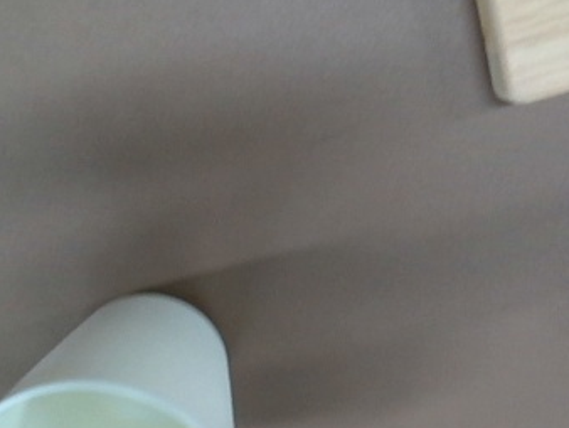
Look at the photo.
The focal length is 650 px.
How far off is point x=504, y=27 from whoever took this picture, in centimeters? It's 19.7cm away.
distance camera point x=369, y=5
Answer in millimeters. About 209mm from the camera.
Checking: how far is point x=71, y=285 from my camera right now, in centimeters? About 23.3cm from the camera.
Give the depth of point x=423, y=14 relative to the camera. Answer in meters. It's 0.209m away.
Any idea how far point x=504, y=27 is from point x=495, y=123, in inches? About 1.3in.
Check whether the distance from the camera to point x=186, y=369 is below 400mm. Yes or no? yes
